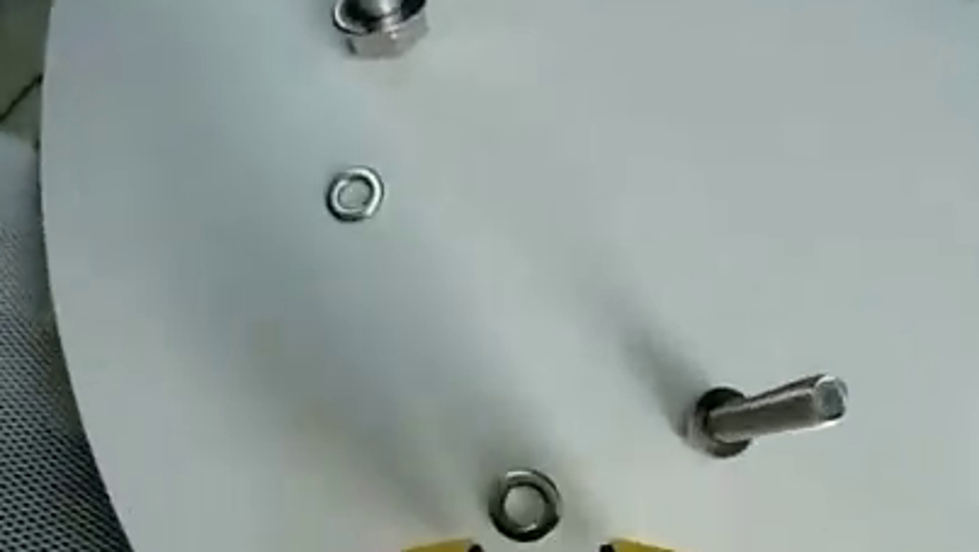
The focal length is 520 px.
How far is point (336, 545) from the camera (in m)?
0.12
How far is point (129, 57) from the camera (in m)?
0.18
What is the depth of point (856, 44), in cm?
18.1
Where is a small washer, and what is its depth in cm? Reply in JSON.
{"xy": [530, 482], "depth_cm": 13.0}
